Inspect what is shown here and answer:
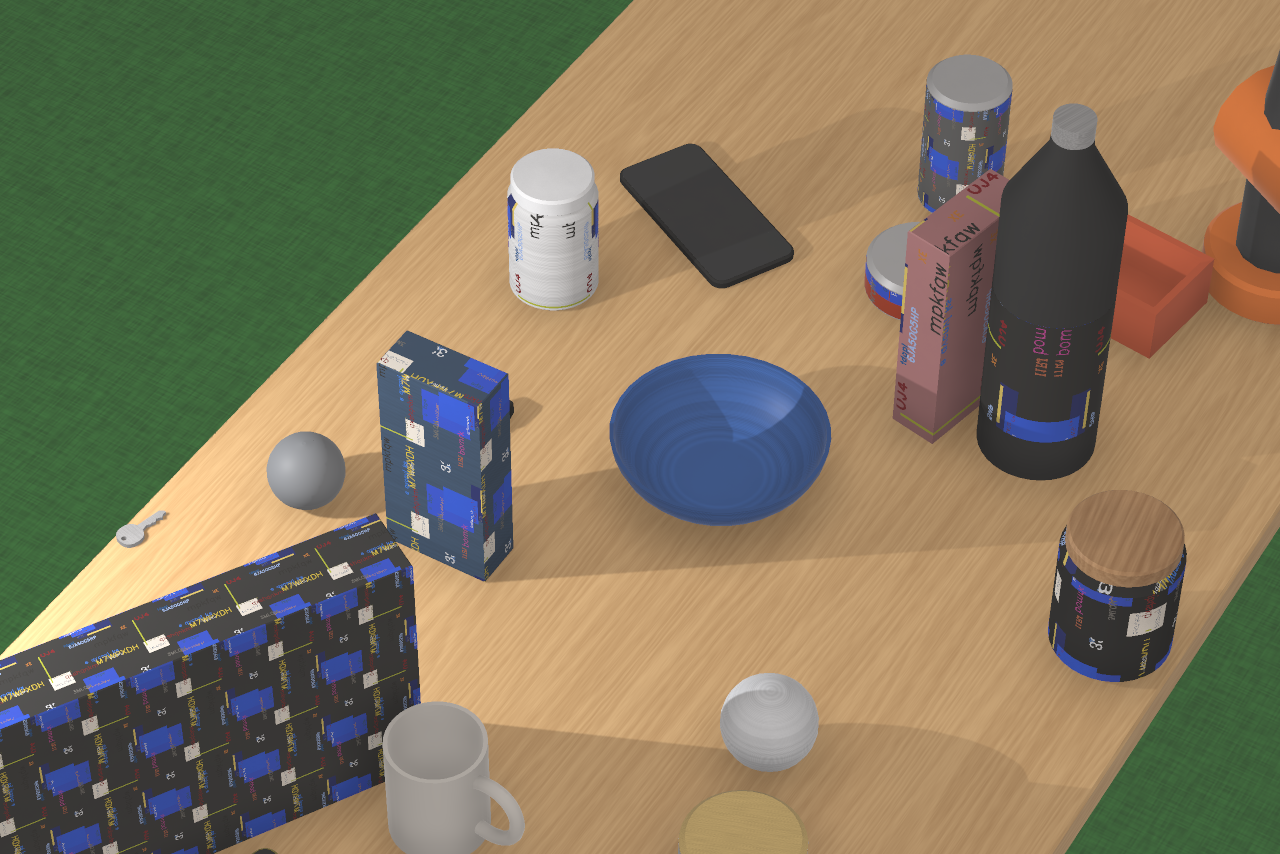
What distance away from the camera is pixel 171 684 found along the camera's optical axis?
223.7 centimetres

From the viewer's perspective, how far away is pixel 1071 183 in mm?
2435

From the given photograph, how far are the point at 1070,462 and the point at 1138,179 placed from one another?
33.6 cm

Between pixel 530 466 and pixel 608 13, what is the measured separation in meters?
1.69

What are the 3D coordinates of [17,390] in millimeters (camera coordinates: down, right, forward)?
(-39, -659, 3784)

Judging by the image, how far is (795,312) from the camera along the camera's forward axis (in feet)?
8.98

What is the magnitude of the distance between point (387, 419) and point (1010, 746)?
19.05 inches

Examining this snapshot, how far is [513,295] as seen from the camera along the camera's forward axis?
274.8 cm

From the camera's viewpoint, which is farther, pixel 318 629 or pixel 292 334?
pixel 292 334

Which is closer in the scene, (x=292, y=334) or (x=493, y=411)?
(x=493, y=411)

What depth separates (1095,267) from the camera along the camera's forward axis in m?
2.47

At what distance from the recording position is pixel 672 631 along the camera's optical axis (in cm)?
251.1

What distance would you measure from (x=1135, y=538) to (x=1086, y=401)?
0.18 metres

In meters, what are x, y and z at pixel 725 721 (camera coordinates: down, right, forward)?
(0.197, 0.057, 2.396)

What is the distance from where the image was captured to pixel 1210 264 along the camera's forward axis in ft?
8.90

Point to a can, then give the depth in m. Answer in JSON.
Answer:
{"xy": [962, 126], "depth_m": 2.734}

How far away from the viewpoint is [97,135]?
4.07 metres

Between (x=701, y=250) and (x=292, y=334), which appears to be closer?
(x=701, y=250)
